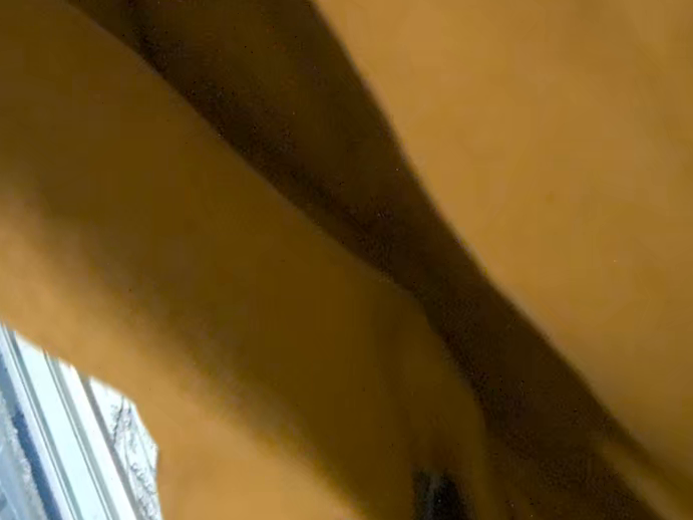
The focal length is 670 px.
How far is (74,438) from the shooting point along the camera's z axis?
26.5 cm

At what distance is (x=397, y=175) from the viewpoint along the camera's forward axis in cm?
10.1

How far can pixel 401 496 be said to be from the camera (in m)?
0.090

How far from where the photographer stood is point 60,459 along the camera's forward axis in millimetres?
278

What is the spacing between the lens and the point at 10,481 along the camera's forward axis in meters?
0.313

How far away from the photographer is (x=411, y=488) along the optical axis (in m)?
0.092

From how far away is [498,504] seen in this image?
0.319 feet
